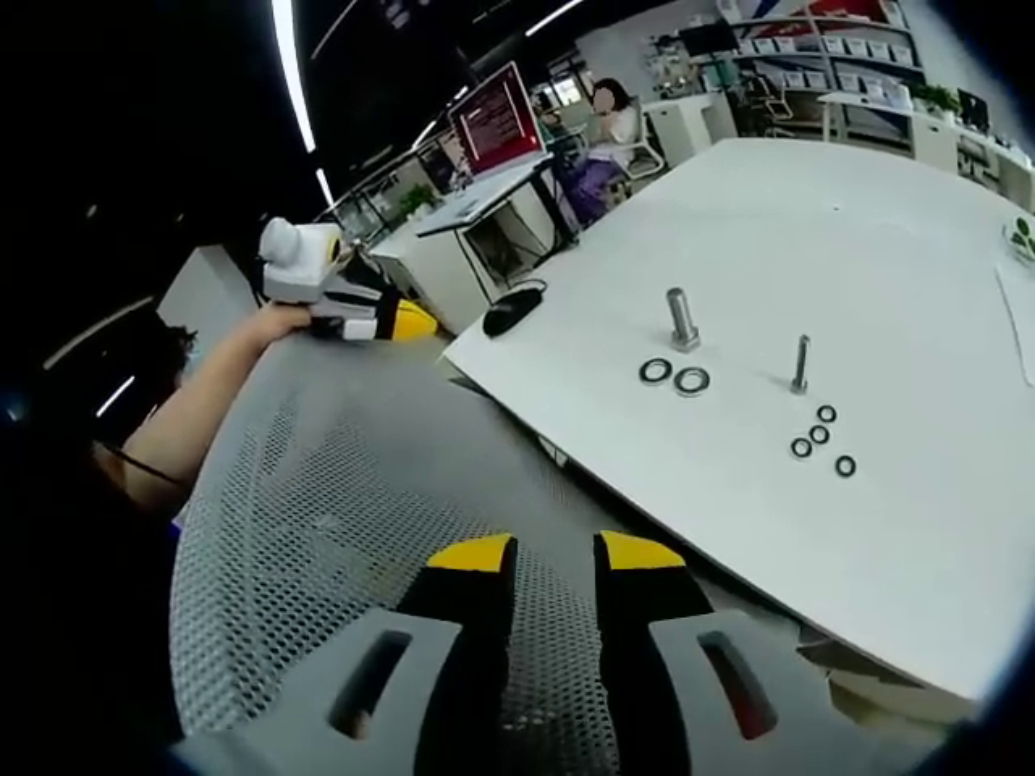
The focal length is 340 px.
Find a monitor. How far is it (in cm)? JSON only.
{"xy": [494, 120], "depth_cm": 63.8}
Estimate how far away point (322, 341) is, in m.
0.283
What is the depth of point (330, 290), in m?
0.280
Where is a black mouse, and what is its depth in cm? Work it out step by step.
Position in the image: (515, 306)
Edge pixels: (484, 332), (534, 288)
Apparent span = √((534 − 484)² + (332 − 288)²) = 67 px
True span ≈ 11.1 cm
Depth = focal length × true span ÷ apparent span = 340 × 11.1 ÷ 67 = 56.3 cm
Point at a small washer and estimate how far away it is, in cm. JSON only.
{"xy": [652, 364], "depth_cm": 35.1}
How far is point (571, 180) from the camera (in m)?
2.274
